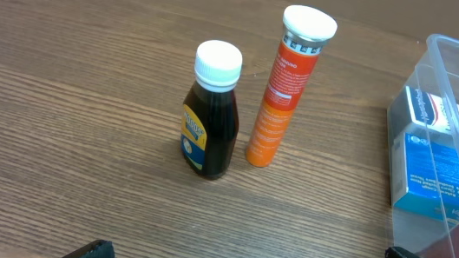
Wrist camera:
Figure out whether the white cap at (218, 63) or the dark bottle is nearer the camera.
It looks like the white cap is nearer.
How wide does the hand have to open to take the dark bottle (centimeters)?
3.9 cm, roughly.
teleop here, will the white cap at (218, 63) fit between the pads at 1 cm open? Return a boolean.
False
